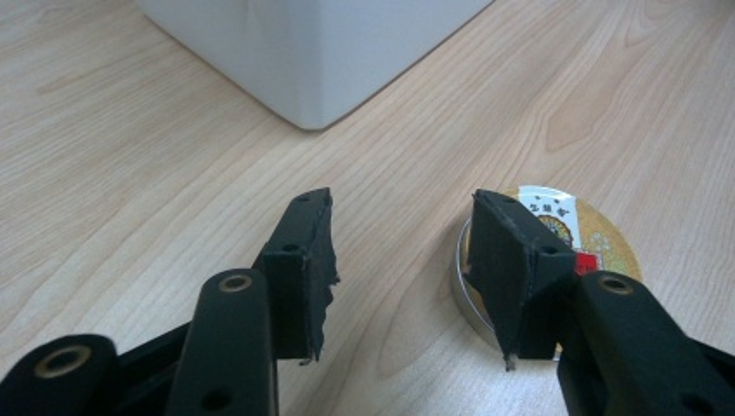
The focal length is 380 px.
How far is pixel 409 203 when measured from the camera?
180mm

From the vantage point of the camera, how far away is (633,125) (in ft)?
0.71

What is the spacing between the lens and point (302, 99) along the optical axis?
17.1 cm

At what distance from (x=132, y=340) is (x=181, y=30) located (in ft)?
0.53

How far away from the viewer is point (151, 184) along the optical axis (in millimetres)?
175

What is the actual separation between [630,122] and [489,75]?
0.09 metres

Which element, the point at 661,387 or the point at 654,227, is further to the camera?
the point at 654,227

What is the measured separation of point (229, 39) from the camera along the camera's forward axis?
0.17 metres

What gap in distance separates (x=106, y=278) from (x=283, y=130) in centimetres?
10.3

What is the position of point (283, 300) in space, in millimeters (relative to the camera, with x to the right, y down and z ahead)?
(-17, 19, 77)

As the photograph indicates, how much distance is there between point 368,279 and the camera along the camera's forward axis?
0.16m

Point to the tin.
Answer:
(581,248)

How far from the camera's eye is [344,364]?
141mm

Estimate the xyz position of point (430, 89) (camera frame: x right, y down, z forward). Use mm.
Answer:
(38, -69, 220)

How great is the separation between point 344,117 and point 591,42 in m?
0.19

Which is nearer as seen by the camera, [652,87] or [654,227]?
[654,227]

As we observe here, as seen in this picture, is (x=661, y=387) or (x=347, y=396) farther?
(x=347, y=396)

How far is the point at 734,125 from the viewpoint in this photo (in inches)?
8.73
